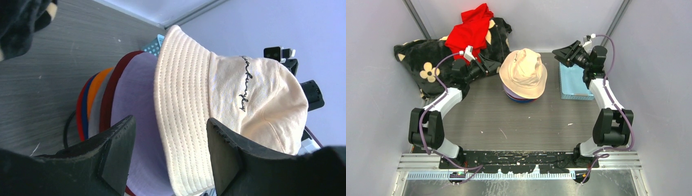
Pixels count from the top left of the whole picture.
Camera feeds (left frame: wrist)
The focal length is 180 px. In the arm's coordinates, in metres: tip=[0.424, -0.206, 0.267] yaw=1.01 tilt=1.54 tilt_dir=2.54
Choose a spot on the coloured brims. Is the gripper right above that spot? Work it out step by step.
Coloured brims: at (93, 106)
Spot straight below the gripper: (34, 166)
Gap right in the image ≈ -0.009 m (measured in the arm's xy plane; from this camera angle, the point appears right of the landing spot)
Gap up in the image ≈ 0.051 m
Image right, in the arm's axes = (cos(yaw), sin(yaw)) = (cos(1.01), sin(1.01)) = (0.532, 0.847)
Image up, in the arm's axes = (-sin(yaw), cos(yaw)) = (-0.847, 0.532)
Move = gap right × image right + gap up × image up = -0.009 × (0.532, 0.847) + 0.051 × (-0.847, 0.532) = (-0.048, 0.020) m
Target = tip + move = (0.424, -0.206) + (-0.048, 0.020) = (0.376, -0.186) m
Distance to move = √((-0.048)² + 0.020²) = 0.052 m
Lined up (within 0.02 m)? 0.052 ≥ 0.02, so no
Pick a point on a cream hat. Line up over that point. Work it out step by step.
Cream hat: at (228, 102)
Spot straight below the gripper: (34, 166)
Gap right in the image ≈ 0.054 m
Gap up in the image ≈ 0.035 m
Image right, in the arm's axes = (cos(yaw), sin(yaw)) = (cos(1.01), sin(1.01)) = (0.532, 0.847)
Image up, in the arm's axes = (-sin(yaw), cos(yaw)) = (-0.847, 0.532)
Move = gap right × image right + gap up × image up = 0.054 × (0.532, 0.847) + 0.035 × (-0.847, 0.532) = (-0.001, 0.064) m
Target = tip + move = (0.424, -0.206) + (-0.001, 0.064) = (0.423, -0.142) m
Distance to move = √((-0.001)² + 0.064²) = 0.064 m
Lined up to begin with (within 0.02 m)? 0.064 ≥ 0.02, so no
